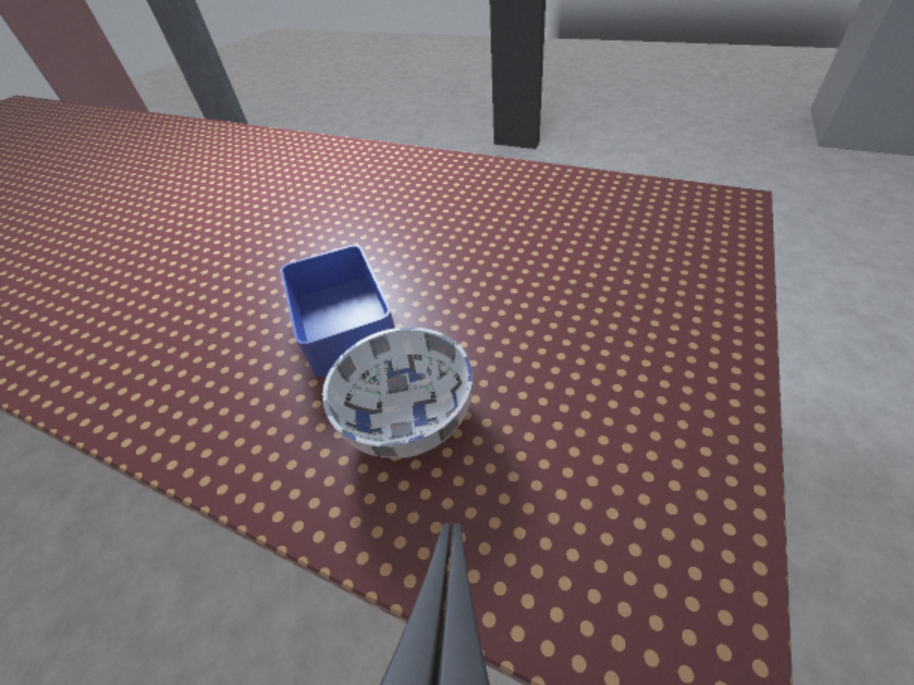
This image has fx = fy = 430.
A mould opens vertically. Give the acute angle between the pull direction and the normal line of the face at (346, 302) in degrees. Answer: 0
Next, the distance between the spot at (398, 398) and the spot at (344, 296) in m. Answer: 0.186
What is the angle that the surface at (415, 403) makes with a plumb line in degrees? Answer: 90
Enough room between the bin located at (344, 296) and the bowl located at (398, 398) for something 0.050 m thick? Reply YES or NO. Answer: NO.
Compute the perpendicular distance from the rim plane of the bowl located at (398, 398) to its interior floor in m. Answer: 0.053
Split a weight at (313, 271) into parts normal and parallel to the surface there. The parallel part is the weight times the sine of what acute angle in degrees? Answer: 90
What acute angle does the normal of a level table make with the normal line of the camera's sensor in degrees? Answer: 44
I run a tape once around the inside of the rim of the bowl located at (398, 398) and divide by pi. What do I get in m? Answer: 0.123
